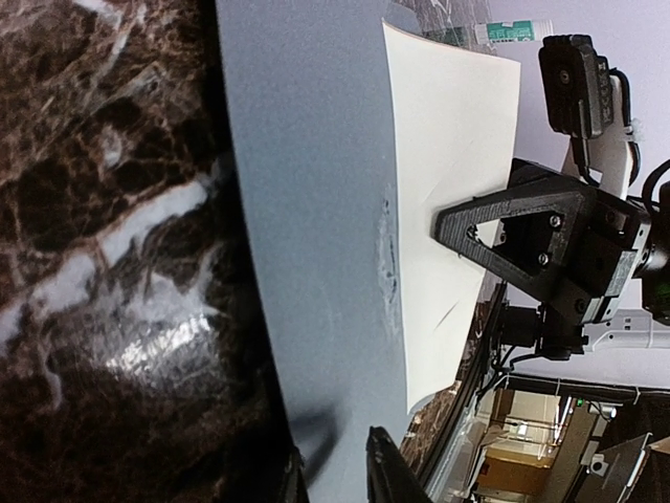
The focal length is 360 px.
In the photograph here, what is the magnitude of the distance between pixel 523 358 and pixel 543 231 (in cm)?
41.7

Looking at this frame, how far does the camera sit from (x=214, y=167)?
0.221 ft

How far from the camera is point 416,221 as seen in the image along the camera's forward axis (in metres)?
0.15

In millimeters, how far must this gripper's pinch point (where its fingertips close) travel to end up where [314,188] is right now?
71

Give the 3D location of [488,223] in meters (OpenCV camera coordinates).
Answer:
(0.080, -0.014, 0.165)

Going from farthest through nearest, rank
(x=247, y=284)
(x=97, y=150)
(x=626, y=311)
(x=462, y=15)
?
(x=626, y=311) → (x=462, y=15) → (x=247, y=284) → (x=97, y=150)

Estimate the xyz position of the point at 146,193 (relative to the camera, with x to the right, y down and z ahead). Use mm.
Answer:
(-31, -10, 55)

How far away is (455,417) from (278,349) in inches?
12.53

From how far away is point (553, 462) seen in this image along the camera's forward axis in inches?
151.32

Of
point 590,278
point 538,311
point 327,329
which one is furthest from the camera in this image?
point 538,311

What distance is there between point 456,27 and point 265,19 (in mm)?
253

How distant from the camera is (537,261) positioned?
166 mm

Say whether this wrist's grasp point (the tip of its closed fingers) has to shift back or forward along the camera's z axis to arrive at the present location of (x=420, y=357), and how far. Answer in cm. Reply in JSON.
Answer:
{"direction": "forward", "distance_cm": 8.2}

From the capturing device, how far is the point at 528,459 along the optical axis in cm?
409.0

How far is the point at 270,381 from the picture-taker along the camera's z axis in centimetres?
8.7

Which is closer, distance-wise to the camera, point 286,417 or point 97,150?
point 97,150

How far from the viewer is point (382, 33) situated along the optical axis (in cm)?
12.1

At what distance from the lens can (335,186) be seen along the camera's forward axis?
0.10 metres

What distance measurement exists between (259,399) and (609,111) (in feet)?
0.66

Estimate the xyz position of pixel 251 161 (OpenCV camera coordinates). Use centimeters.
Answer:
(-1.6, -1.9, 7.3)

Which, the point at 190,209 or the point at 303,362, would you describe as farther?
the point at 303,362

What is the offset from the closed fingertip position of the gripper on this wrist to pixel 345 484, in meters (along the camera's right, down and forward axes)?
(0.005, 0.034, 0.025)

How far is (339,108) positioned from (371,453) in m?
0.10

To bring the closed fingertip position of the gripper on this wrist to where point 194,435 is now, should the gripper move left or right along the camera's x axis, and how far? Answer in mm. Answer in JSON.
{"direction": "left", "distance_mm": 30}

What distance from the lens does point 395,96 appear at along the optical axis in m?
0.13
